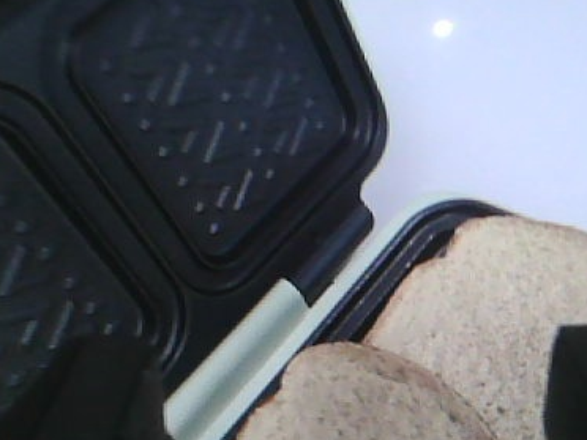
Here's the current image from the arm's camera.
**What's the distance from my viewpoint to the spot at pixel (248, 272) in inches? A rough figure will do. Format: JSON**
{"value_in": 13}

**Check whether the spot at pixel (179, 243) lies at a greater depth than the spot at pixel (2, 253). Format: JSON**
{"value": true}

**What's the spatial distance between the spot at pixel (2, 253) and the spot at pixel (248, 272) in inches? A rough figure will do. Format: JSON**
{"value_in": 4}

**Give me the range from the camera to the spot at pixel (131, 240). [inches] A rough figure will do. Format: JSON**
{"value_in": 11}

